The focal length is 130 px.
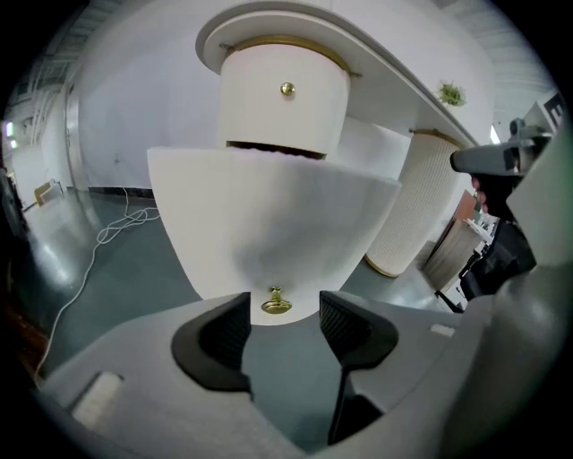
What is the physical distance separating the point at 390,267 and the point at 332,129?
725 millimetres

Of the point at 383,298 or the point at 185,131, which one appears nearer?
the point at 383,298

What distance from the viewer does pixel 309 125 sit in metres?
0.25

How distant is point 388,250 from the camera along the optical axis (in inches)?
23.85

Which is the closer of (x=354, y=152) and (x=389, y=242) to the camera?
(x=389, y=242)

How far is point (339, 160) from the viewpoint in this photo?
0.74 metres

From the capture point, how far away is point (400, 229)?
54.0cm

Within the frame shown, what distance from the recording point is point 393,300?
0.53 metres

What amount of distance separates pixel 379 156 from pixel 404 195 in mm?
363

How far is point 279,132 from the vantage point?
247 mm

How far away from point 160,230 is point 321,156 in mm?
943

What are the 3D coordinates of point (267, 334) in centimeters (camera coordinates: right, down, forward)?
(-6.7, 36.7, 39.8)

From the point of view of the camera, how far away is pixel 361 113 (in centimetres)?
52.1

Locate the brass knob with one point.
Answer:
[277,306]

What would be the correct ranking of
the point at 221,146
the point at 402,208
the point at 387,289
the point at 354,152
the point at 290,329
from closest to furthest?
the point at 221,146 → the point at 290,329 → the point at 402,208 → the point at 387,289 → the point at 354,152

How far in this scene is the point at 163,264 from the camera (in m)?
0.50

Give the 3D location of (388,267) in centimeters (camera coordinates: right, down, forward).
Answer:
(55.5, 20.9, 62.5)

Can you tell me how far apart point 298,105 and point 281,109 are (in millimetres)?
37
